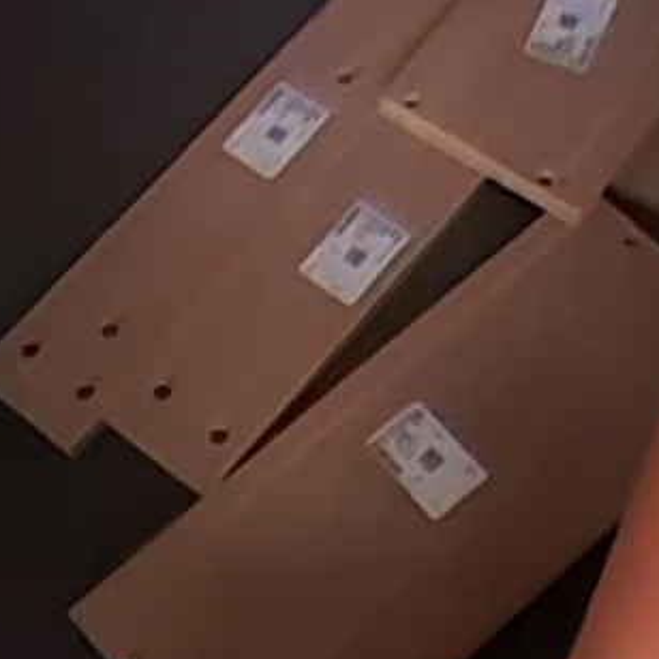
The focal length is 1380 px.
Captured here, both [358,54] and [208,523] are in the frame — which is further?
[358,54]

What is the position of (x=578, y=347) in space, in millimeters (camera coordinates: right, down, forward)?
(153, 11, 857)

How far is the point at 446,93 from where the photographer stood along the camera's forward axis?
0.88m

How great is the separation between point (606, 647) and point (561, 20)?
0.50m

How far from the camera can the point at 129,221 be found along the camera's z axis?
0.86 metres

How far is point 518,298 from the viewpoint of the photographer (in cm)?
84.4

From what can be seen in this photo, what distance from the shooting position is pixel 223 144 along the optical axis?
88.5cm

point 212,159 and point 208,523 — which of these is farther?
point 212,159

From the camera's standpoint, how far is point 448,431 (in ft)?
2.62

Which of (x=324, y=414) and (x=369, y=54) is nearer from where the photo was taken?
(x=324, y=414)

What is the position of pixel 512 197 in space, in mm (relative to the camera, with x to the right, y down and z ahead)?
(114, -82, 870)

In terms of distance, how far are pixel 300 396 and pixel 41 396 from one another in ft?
0.50

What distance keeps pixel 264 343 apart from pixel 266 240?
2.70 inches

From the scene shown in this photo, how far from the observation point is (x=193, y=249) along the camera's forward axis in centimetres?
84.9

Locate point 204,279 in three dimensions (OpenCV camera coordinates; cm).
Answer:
(-7.6, -3.1, 83.8)

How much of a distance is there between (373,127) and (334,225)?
0.07m

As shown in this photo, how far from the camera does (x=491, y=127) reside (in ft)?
2.88

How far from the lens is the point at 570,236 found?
0.85 m

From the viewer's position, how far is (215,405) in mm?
806

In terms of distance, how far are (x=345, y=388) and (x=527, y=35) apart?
27.0 centimetres

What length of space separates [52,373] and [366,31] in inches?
12.11
